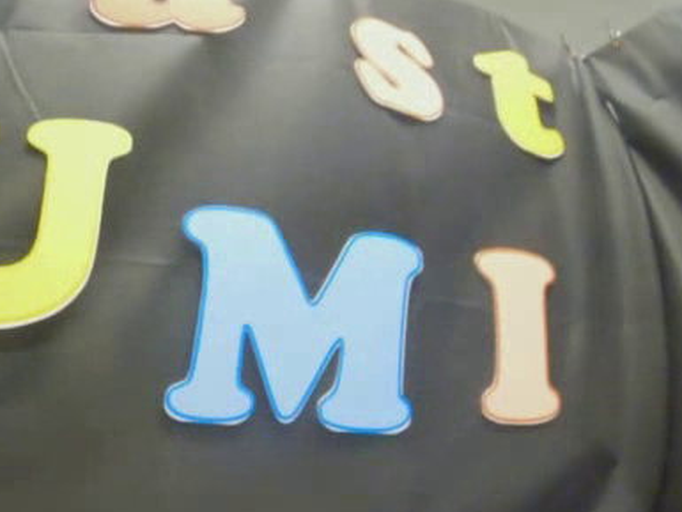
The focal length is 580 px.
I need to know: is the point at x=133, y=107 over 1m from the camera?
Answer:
nope
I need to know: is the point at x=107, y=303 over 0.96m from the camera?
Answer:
nope
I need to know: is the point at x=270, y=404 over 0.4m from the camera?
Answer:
yep
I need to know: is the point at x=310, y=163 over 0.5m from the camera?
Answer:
yep
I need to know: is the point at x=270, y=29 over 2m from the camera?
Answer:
nope
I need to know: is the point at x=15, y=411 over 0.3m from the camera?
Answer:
yep
